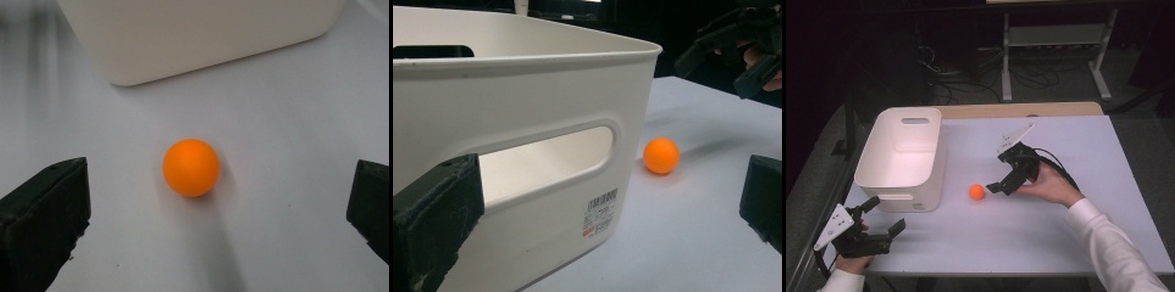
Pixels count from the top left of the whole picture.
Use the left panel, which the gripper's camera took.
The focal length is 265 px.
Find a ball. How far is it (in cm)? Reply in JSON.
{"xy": [191, 167], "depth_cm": 16.9}
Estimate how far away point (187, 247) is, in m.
0.179
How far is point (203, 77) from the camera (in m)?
0.254
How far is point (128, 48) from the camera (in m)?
0.206
